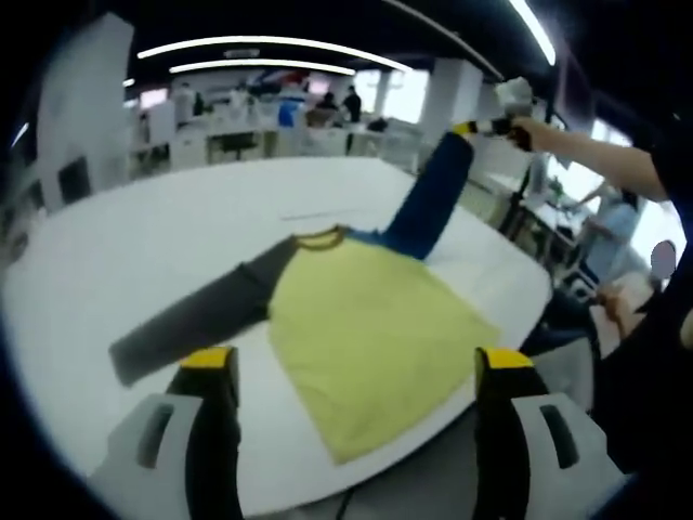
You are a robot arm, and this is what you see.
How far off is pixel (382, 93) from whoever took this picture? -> The depth of pixel (382, 93) is 17 ft.
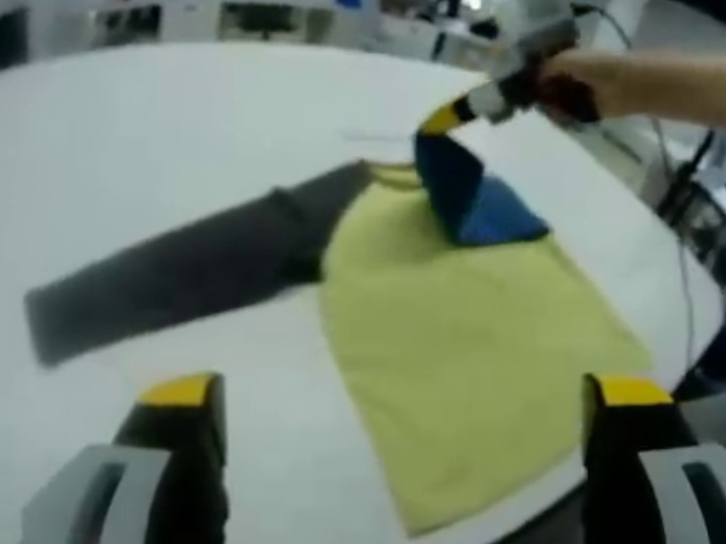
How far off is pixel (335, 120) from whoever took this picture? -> The depth of pixel (335, 120) is 2 ft.
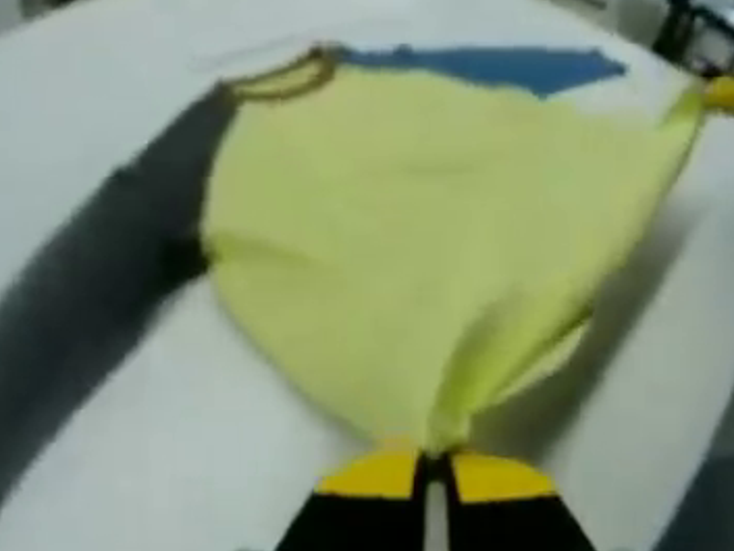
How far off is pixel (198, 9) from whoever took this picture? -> The depth of pixel (198, 9) is 2 ft.
